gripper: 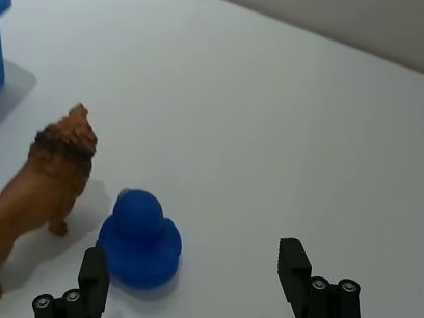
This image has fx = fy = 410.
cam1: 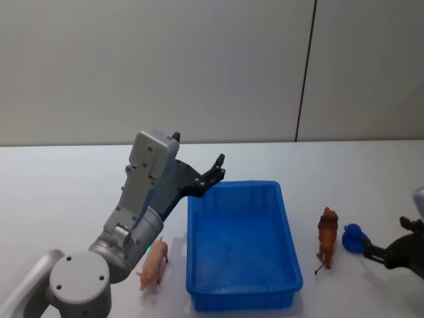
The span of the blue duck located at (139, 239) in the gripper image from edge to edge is 0.047 meters.
